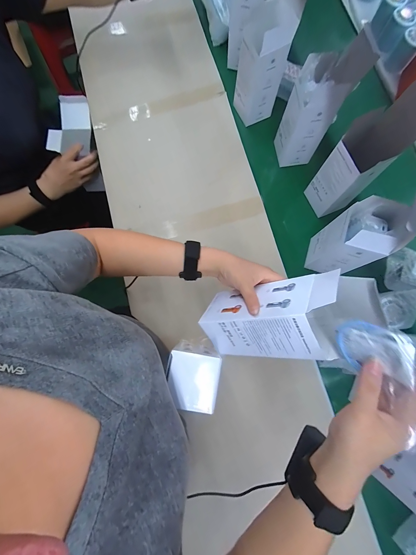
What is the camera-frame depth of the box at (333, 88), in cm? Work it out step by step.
Opposite edges: (368, 27), (278, 162)
Real size parallel to the image plane ≈ 31.9 cm
Apparent size = √((368 - 278)² + (162 - 27)²) = 162 px
Focal length ≈ 240 px
Depth = focal length × real size / apparent size = 240 × 31.9 / 162 = 47.3 cm
